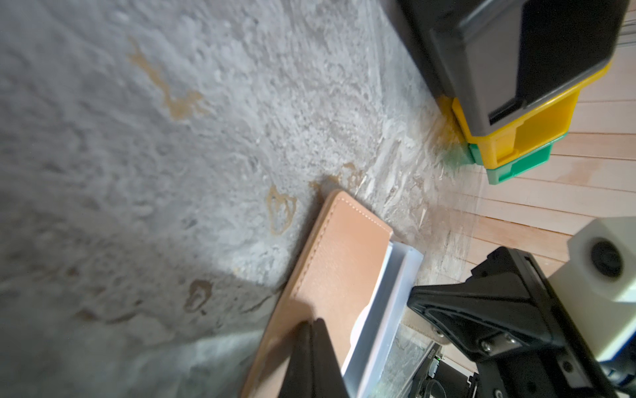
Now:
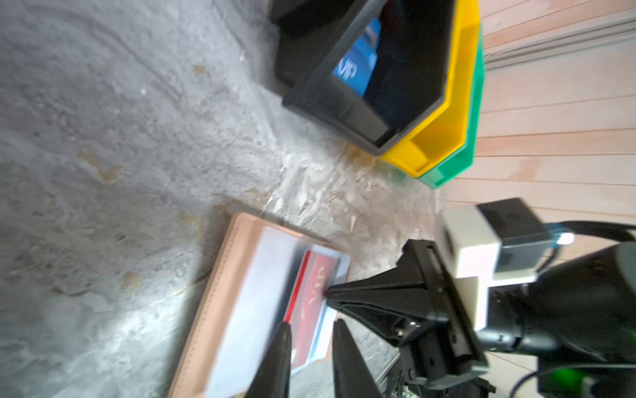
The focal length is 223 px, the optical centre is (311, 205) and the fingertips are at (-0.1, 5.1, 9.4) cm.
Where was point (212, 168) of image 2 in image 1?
[314, 123]
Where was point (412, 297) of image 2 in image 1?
[518, 312]
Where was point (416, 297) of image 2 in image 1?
[523, 312]
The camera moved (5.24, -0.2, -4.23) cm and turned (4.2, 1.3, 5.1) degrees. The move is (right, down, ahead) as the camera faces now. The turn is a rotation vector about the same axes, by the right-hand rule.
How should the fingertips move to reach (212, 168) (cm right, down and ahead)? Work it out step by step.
Match in image 1: (314, 123)
Lens distortion: small
Corrected for the turn = (314, 123) rotated by (-4.2, -1.3, -5.1) degrees = (303, 141)
Parallax in x = 303 - 212 = 91 px
Pixels from centre = 303 - 311 = -8 px
Depth = (focal length × move right - pixels from centre × move ahead) / parallax = (223 × 5.24 - (-8) × (-4.23)) / 91 = (1168.52 - 33.84) / 91 = 1134.68 / 91 = 12.5 cm
Right of the camera ≈ -5.5 cm
Down from the camera ≈ -1.9 cm
Offset = (right, down, depth) - fingertips = (-5.5, -1.9, 12.5) - (-0.1, 5.1, 9.4) = (-5.4, -7.0, 3.1) cm
Between the fingers? no
